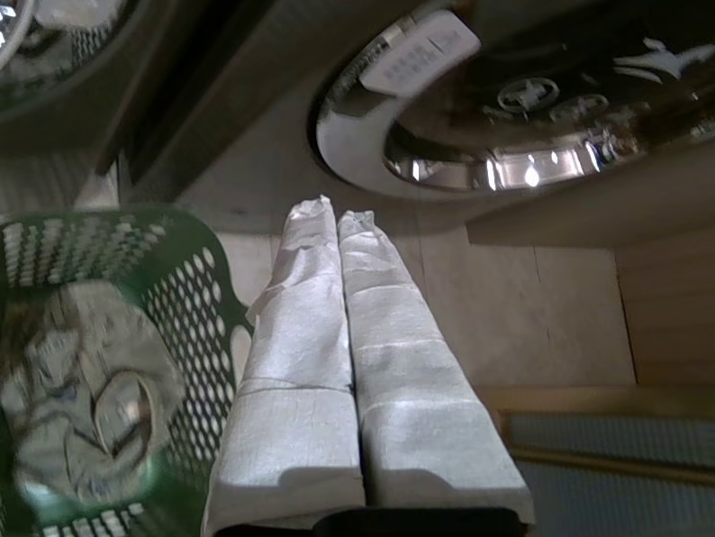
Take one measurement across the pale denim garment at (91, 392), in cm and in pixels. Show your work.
Real size ≈ 29.3 cm
Edges: (69, 286), (114, 501)
Apparent size = √((114 - 69)² + (501 - 286)²) = 220 px
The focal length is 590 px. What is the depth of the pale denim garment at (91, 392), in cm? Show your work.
Depth = focal length · real size / apparent size = 590 · 29.3 / 220 = 78.6 cm
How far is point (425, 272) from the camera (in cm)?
120.6
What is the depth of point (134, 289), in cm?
83.3
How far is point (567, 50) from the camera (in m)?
0.518
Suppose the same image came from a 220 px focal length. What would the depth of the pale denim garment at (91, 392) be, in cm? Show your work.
Depth = focal length · real size / apparent size = 220 · 29.3 / 220 = 29.3 cm
